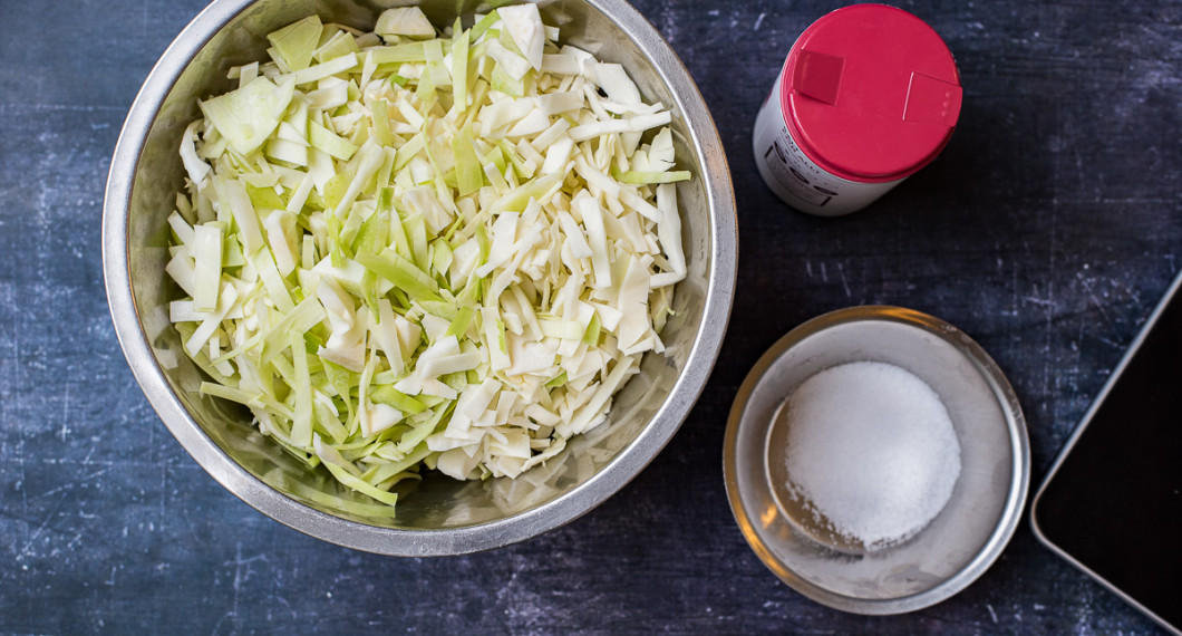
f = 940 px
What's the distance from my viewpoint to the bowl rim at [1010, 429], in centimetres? About 40.1 centimetres
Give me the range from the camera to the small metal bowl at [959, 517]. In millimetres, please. About 403 millimetres
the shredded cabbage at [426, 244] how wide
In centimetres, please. About 17.8 centimetres
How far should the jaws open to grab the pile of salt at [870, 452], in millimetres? About 72 millimetres
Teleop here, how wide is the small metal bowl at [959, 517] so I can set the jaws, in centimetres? About 12.9 centimetres
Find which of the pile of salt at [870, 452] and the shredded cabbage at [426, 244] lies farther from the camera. The pile of salt
